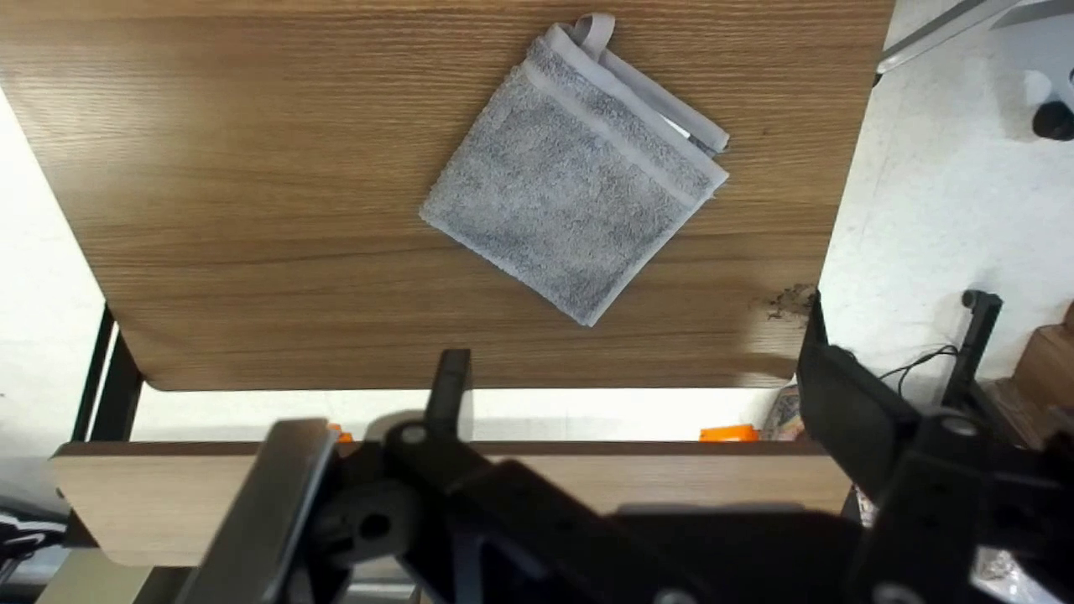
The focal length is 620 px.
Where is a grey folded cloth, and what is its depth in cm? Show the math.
Position in the image: (575, 179)
Edges: (491, 261), (656, 83)
Size in the image = √((656 − 491)² + (261 − 83)²) = 243 px
True size ≈ 18.5 cm
Distance = focal length × true size / size in the image = 620 × 18.5 / 243 = 47.2 cm
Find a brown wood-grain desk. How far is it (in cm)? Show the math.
Position in the image: (252, 252)
Edges: (55, 195), (841, 195)
Size in the image = 841 − 55 = 786 px
True size ≈ 62.6 cm
Distance = focal length × true size / size in the image = 620 × 62.6 / 786 = 49.4 cm
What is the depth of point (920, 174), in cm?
121.3
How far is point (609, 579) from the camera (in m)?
0.073
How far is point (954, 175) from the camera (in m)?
1.214
